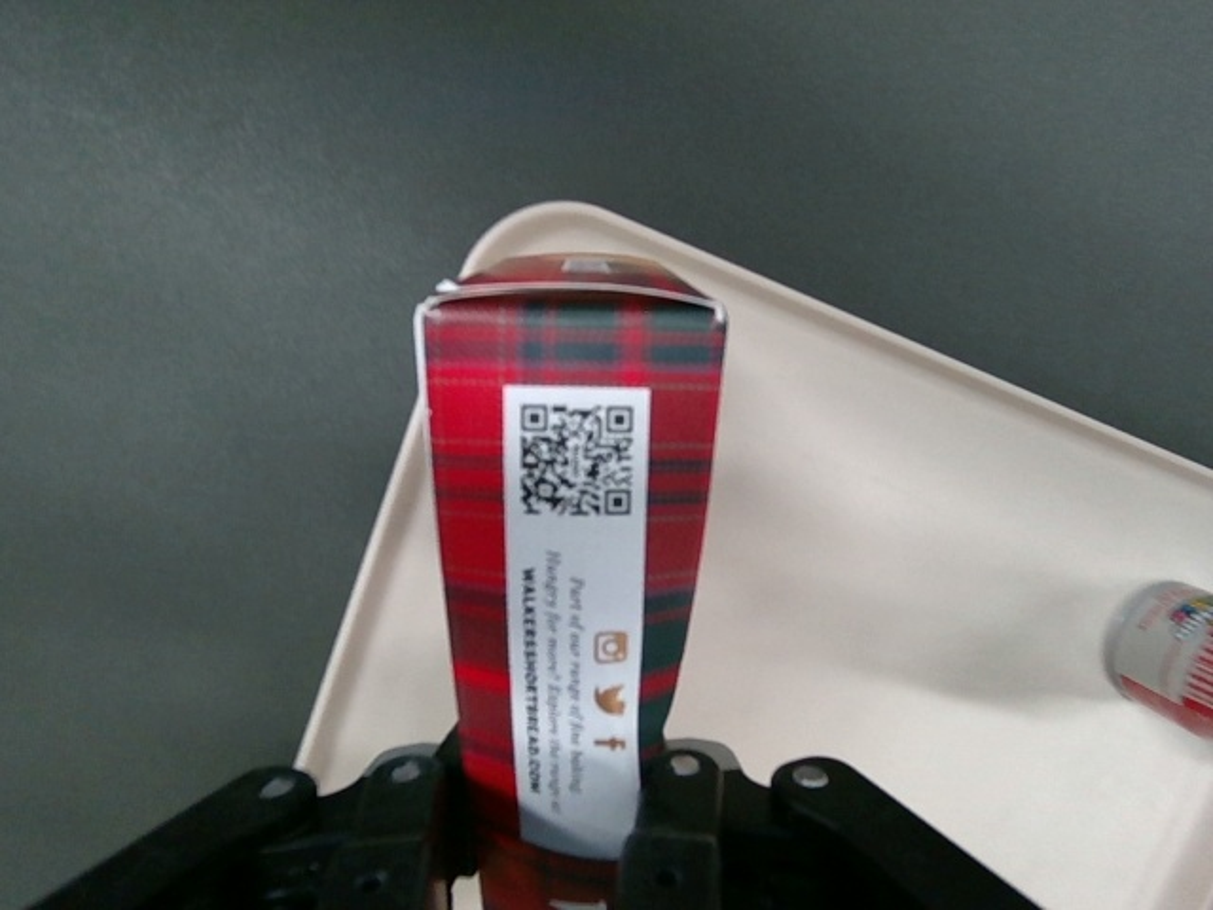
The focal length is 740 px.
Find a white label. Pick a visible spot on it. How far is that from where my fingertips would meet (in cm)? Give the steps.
Where the fingertips would meet: pixel (557, 700), depth ~ 16.3 cm
White label: pixel (575, 436), depth ~ 9.9 cm
Ahead = object depth - fingertip depth = 9.9 - 16.3 = -6.4 cm
Right of the fingertips ~ 0.7 cm
Down from the fingertips ~ -5.6 cm
Total distance = sqrt(ahead**2 + right**2 + down**2) = sqrt((-6.4)**2 + 0.7**2 + (-5.6)**2) = 8.5 cm
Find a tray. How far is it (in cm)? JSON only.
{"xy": [933, 535], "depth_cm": 27.3}
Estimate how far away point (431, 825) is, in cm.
9.9
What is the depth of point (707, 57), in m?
0.232
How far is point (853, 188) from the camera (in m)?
0.247
